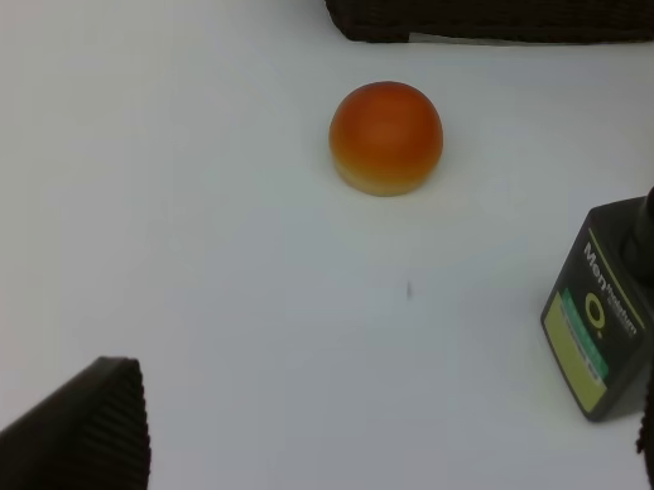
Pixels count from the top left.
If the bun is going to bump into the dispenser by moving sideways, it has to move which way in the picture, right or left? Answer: Right.
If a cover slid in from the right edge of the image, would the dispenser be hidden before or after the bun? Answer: Before.
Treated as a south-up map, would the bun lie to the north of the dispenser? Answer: No.
